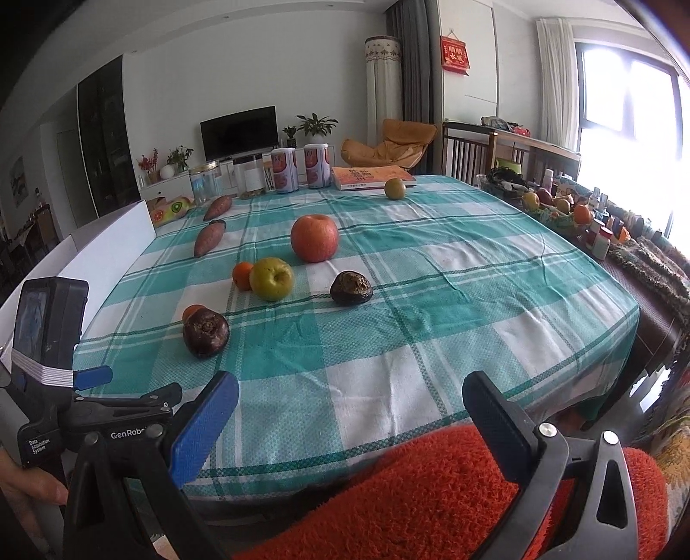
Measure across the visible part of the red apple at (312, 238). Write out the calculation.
Physical size ~ 6.4 cm
Edge pixels: (290, 238), (338, 238)
Size in pixels = 338 - 290 = 48 px
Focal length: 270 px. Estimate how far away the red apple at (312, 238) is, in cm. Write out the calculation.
Distance from the camera = focal length * physical size / size in pixels = 270 * 6.4 / 48 = 36.0 cm
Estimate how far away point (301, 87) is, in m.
2.241
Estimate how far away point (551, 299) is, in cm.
27.0
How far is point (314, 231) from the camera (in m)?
0.331
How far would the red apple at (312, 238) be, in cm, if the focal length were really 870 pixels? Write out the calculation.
Distance from the camera = focal length * physical size / size in pixels = 870 * 6.4 / 48 = 116.0 cm
